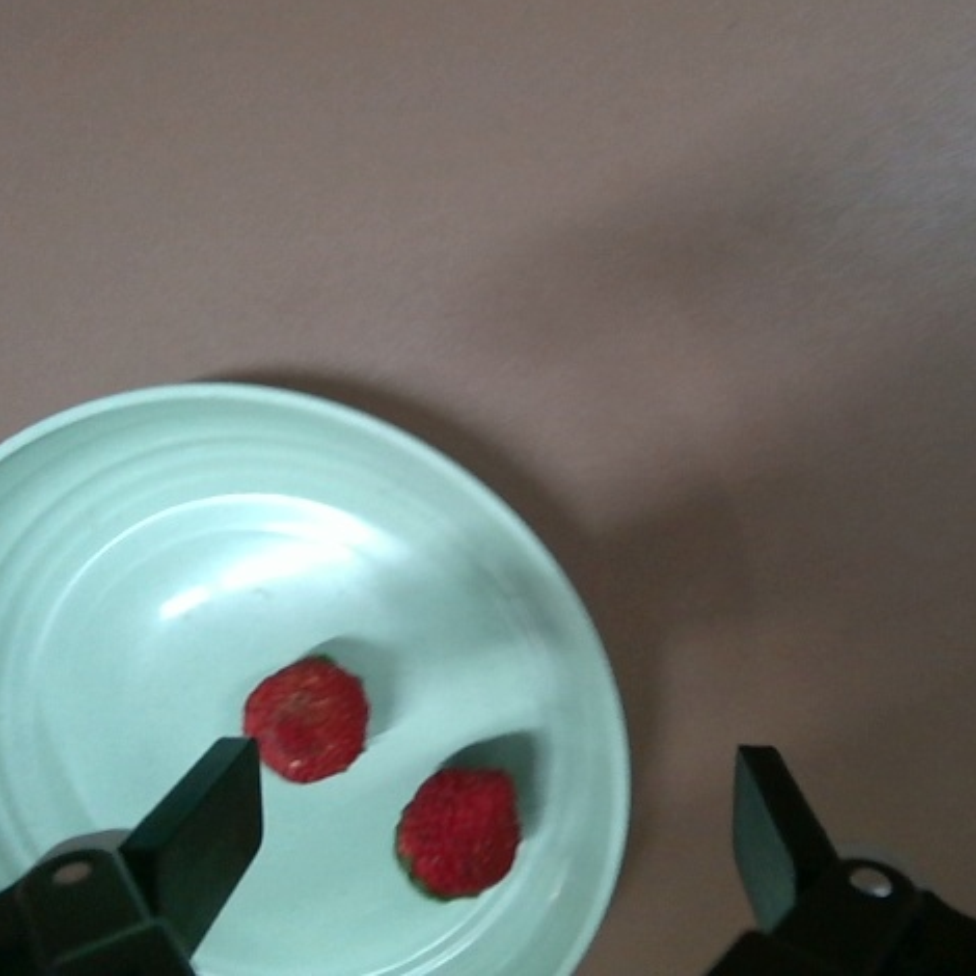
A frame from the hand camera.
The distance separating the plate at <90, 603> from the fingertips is 0.13 m.
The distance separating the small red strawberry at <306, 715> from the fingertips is 0.06 m.
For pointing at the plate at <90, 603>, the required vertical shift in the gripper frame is up.
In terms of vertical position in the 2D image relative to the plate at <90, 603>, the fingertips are further down.
